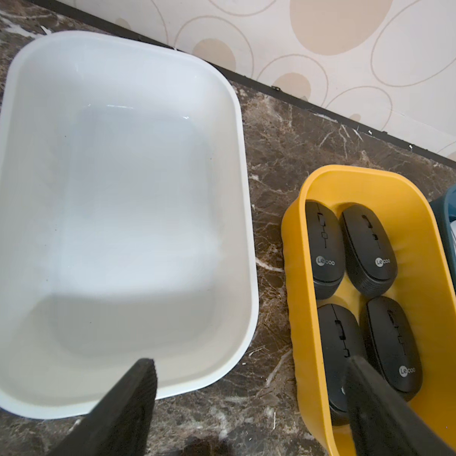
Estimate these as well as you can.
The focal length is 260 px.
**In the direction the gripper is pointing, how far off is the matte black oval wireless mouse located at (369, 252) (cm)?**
17.1 centimeters forward.

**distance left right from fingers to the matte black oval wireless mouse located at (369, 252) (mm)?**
Looks like 130 millimeters right.

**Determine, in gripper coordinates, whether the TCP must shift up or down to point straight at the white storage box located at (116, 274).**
For pointing at the white storage box located at (116, 274), the required vertical shift in the tool frame is down.

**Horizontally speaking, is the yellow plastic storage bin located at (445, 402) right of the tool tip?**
yes

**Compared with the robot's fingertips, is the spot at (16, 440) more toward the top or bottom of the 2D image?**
The spot at (16, 440) is nearer the bottom of the 2D image than the robot's fingertips.

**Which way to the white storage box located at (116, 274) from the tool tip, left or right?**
From what I can see, left.

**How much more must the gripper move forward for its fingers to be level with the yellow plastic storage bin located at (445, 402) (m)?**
Looks like 0.076 meters.

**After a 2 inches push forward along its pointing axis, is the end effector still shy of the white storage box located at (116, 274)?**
yes

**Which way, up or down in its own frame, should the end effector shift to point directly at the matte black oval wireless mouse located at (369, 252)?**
Move the gripper down.

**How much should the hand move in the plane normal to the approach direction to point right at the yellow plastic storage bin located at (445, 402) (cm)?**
The gripper should go 17.8 centimeters right and 14.8 centimeters down.

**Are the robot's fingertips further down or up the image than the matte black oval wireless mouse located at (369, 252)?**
The robot's fingertips are further down in the image.

